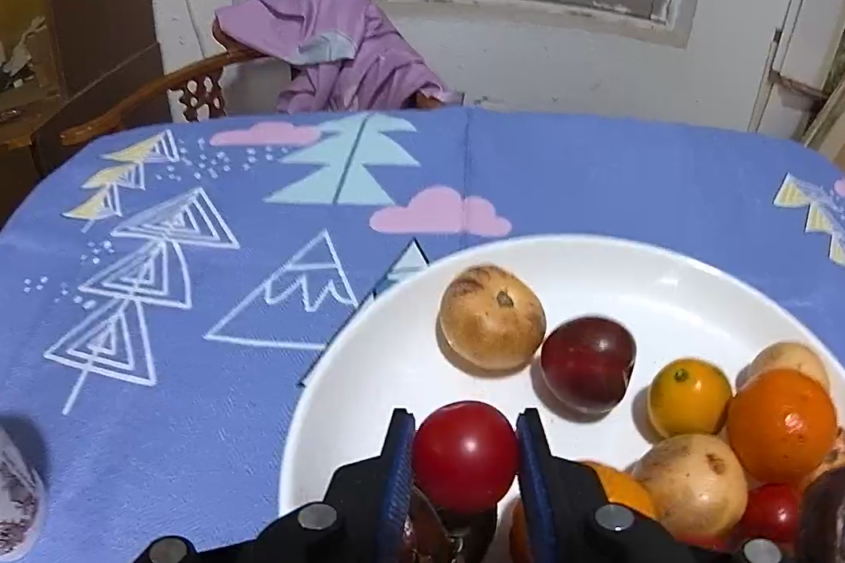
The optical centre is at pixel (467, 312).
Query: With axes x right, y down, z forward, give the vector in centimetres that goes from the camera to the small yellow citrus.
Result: (8.7, 3.6, 17.4)
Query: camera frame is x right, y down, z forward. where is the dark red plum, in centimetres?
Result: (4.8, 2.4, 18.5)
